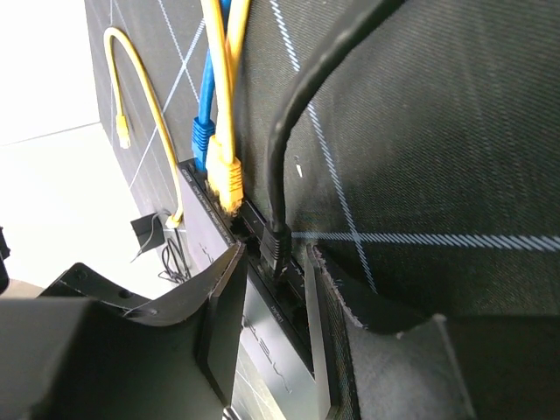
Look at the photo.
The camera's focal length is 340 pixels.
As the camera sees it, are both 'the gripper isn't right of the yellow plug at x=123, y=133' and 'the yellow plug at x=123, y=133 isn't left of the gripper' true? No
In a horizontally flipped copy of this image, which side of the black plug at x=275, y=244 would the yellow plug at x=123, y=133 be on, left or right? Right
